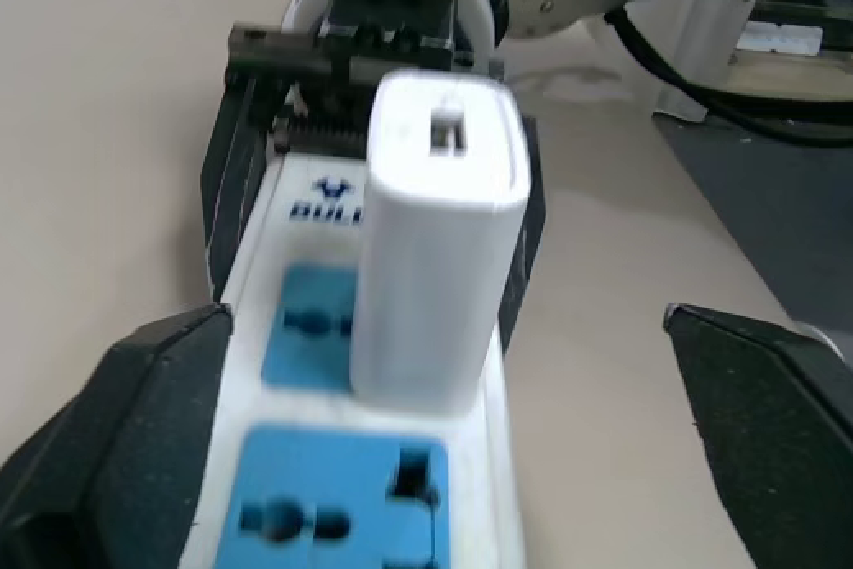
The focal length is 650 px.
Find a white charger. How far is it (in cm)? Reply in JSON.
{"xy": [438, 235], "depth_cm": 9.4}
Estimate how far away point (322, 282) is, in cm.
13.8
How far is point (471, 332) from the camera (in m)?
0.105
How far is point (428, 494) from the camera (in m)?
0.108
